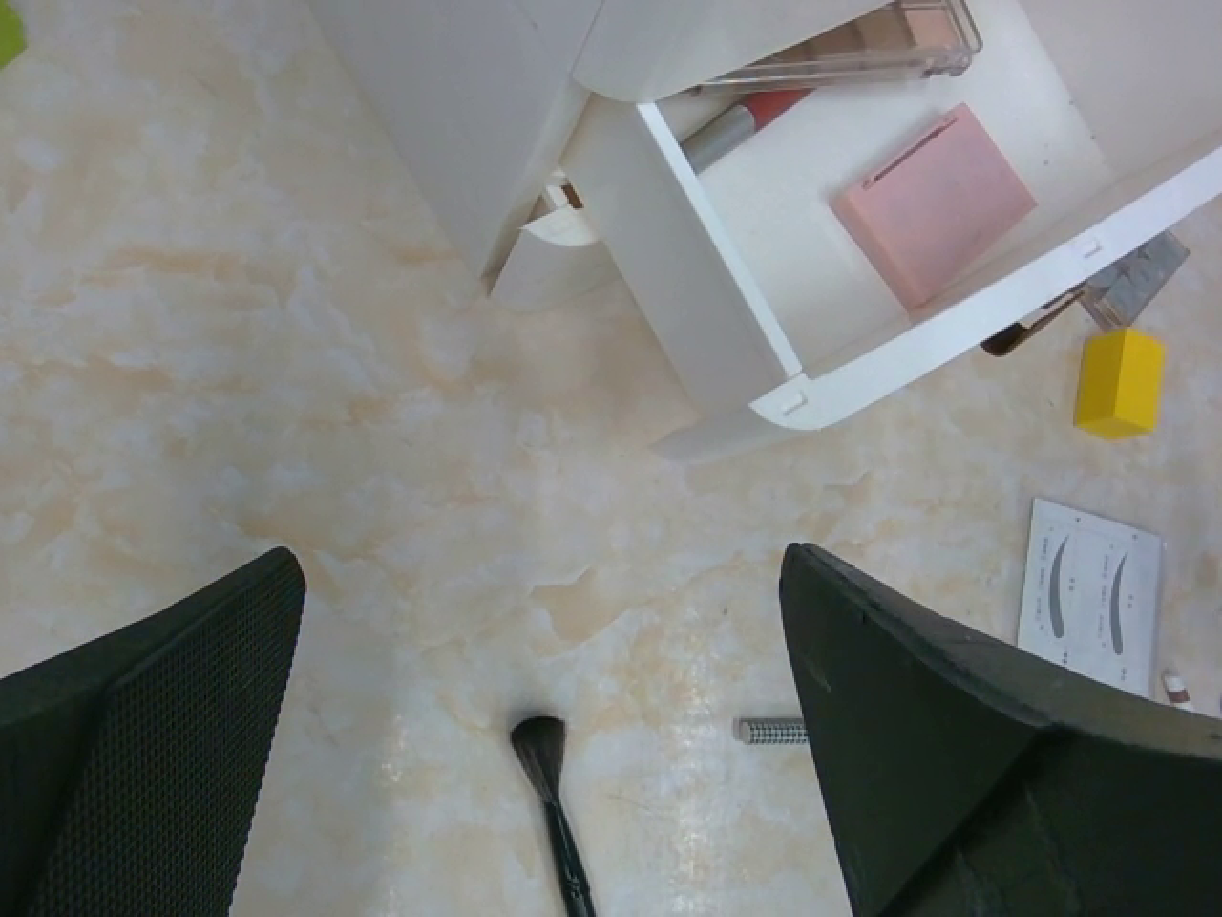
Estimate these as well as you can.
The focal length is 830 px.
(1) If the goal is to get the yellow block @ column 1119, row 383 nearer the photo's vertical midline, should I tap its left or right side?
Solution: right
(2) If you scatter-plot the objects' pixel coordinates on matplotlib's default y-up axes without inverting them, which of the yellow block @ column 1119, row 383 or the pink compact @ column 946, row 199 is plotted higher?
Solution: the yellow block
